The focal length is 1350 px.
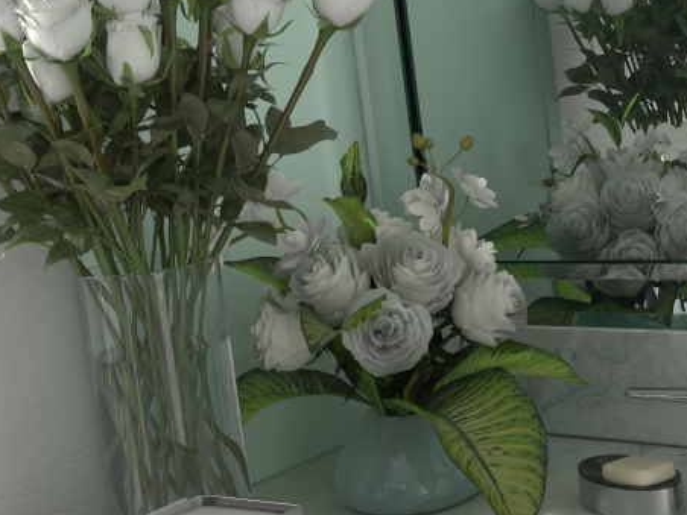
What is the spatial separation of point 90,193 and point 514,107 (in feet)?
1.94

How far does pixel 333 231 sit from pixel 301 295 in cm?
33

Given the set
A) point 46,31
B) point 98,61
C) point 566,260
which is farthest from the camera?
point 566,260

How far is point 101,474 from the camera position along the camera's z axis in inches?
59.9

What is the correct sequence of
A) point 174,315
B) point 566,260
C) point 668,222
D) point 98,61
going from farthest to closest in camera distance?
1. point 566,260
2. point 668,222
3. point 174,315
4. point 98,61

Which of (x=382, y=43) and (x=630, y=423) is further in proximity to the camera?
(x=382, y=43)

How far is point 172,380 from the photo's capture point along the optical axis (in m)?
1.23

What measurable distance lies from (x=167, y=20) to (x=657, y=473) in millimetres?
622

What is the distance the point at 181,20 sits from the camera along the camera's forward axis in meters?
1.52

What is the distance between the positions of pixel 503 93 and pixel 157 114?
0.43m

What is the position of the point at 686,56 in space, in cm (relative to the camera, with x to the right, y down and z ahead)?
(37, -22, 142)

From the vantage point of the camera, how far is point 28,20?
1070 millimetres

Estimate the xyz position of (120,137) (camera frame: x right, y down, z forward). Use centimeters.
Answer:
(-19, -10, 118)

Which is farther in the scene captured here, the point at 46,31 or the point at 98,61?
the point at 98,61

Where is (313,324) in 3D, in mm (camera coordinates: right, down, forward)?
(-28, 63, 1304)

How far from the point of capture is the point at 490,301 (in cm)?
137

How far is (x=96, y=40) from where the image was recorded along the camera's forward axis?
122 centimetres

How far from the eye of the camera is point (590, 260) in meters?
1.55

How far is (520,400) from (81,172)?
467 millimetres

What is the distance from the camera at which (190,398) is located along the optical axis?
1.24 metres

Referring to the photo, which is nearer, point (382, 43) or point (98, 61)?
point (98, 61)

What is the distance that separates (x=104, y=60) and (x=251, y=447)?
607mm

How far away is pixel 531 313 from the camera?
161cm
